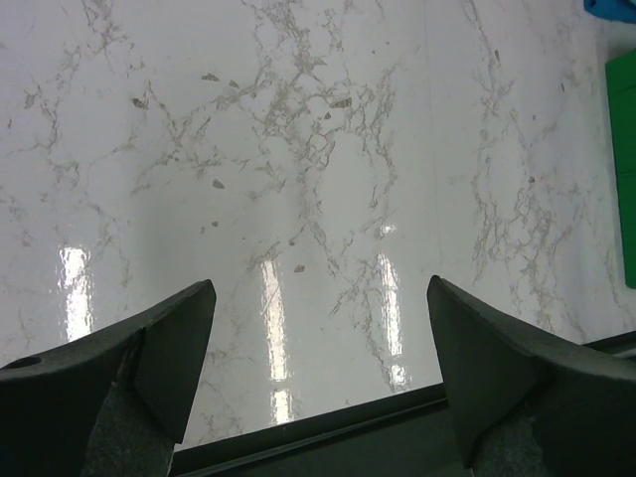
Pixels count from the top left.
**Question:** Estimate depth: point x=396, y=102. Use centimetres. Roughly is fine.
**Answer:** Point x=396, y=102 appears at a camera distance of 41 centimetres.

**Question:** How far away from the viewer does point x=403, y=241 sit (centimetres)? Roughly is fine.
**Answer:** Seen from the camera, point x=403, y=241 lies at a depth of 41 centimetres.

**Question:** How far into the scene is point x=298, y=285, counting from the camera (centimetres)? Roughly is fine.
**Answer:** Point x=298, y=285 has a depth from the camera of 36 centimetres.

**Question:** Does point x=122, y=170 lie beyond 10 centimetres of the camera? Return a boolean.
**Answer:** True

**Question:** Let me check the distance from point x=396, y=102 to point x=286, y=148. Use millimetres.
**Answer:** Point x=396, y=102 and point x=286, y=148 are 138 millimetres apart.

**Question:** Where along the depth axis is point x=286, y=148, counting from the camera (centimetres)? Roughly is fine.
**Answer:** Relative to the camera, point x=286, y=148 sits at a depth of 36 centimetres.

